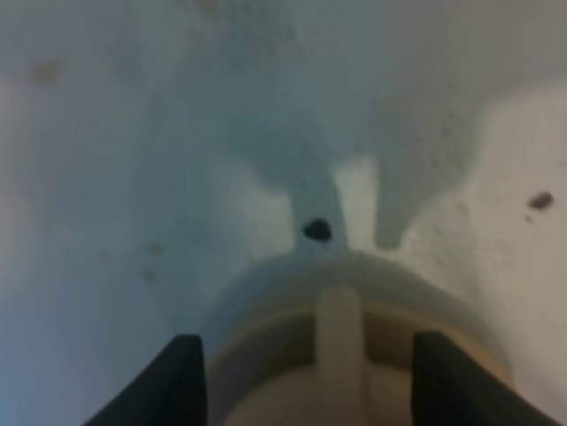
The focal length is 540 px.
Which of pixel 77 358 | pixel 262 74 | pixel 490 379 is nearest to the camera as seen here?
pixel 490 379

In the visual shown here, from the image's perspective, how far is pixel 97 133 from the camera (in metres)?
0.145

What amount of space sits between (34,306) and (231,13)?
0.117 m

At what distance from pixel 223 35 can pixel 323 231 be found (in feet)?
0.188

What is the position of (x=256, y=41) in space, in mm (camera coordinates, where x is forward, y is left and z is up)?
(128, 6, 40)

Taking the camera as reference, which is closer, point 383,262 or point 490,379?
point 490,379

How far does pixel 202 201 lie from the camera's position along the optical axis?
15.0 centimetres

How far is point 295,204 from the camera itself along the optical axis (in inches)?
5.78

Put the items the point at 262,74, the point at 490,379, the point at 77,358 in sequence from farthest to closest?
the point at 77,358
the point at 262,74
the point at 490,379

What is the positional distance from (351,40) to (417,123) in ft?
0.085

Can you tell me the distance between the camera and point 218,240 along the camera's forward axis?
0.511ft

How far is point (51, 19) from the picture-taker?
133 mm

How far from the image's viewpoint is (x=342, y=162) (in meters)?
0.139

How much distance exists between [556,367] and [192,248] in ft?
0.368

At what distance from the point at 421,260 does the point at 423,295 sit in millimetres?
12

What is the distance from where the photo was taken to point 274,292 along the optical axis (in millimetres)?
162

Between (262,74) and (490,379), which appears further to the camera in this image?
(262,74)

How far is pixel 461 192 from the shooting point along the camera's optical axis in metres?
0.139

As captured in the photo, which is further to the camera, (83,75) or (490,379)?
(83,75)

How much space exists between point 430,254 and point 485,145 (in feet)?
0.109

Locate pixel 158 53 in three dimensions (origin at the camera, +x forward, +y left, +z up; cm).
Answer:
(13.3, 3.0, 3.8)

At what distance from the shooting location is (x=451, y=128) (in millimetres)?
132

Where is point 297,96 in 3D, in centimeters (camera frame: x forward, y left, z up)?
(13.3, -0.4, 2.8)
